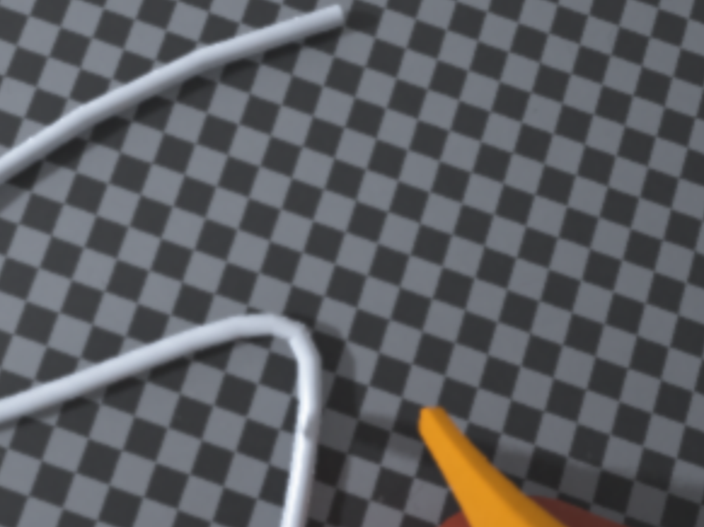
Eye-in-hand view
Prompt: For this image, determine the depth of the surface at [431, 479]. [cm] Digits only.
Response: 18.5

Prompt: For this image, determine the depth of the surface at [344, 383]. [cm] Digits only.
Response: 18.1

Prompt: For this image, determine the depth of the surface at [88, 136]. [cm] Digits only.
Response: 17.0

